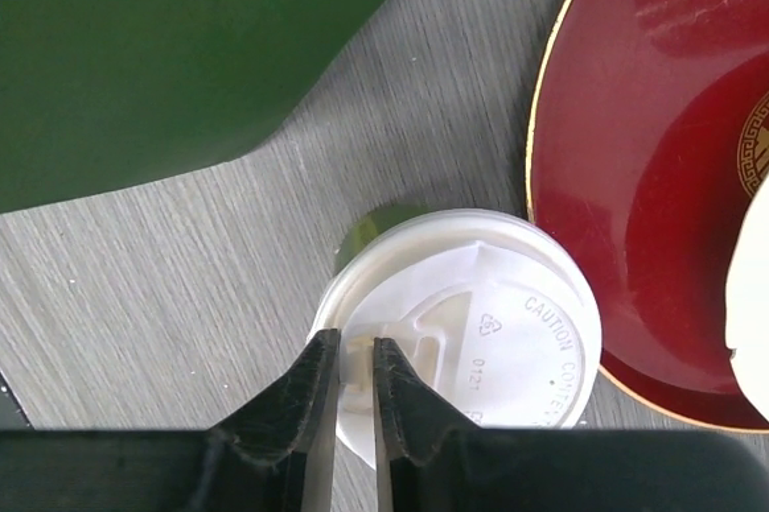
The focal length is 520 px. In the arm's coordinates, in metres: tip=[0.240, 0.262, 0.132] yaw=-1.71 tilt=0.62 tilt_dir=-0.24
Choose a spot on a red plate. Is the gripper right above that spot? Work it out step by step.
Red plate: at (657, 122)
Spot straight below the gripper: (354, 348)
Error right in the image: about 0.152 m
Error up in the image: about 0.072 m
Image right, in the arm's axes = (cos(yaw), sin(yaw)) = (cos(-1.71), sin(-1.71)) = (-0.139, -0.990)
Image up, in the arm's axes = (-sin(yaw), cos(yaw)) = (0.990, -0.139)
Move = error right * image right + error up * image up = 0.152 * (-0.139, -0.990) + 0.072 * (0.990, -0.139) = (0.050, -0.160) m
Target = tip + move = (0.240, 0.262) + (0.050, -0.160) = (0.290, 0.102) m
Length of the move = sqrt(0.050^2 + (-0.160)^2) = 0.168 m
Lined up (within 0.02 m)? 0.168 >= 0.02, so no
